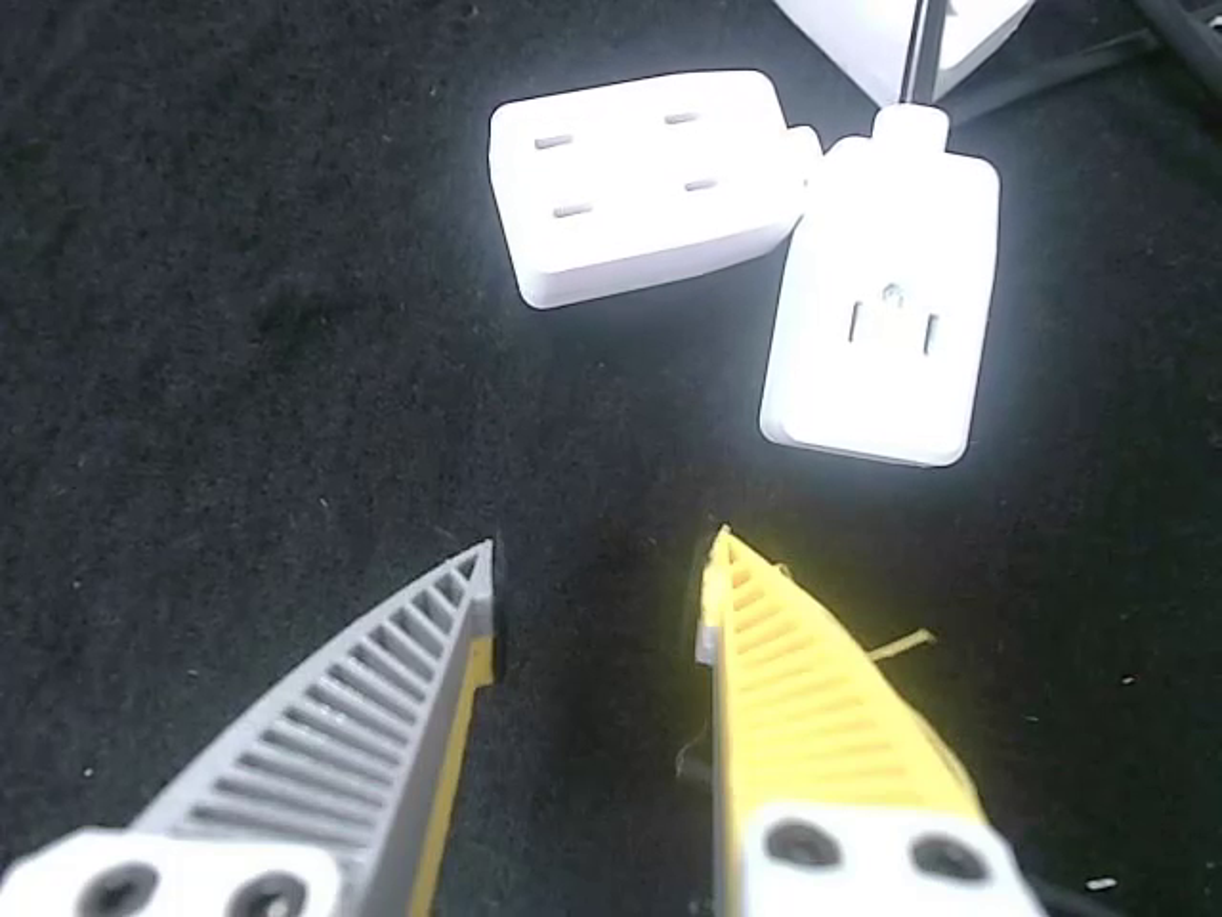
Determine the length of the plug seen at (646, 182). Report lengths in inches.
2.0 in
